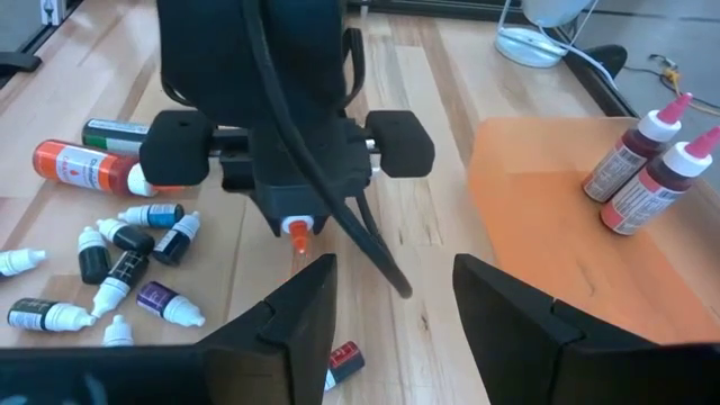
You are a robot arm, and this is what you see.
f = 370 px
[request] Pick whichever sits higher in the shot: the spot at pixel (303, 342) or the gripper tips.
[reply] The gripper tips are higher in the shot.
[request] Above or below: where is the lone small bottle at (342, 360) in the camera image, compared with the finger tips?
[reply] In the camera image, the lone small bottle at (342, 360) is below the finger tips.
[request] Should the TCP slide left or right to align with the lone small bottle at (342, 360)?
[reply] Easy: left.
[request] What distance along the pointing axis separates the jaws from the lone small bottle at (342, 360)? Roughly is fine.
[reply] 0.09 m from the fingertips.
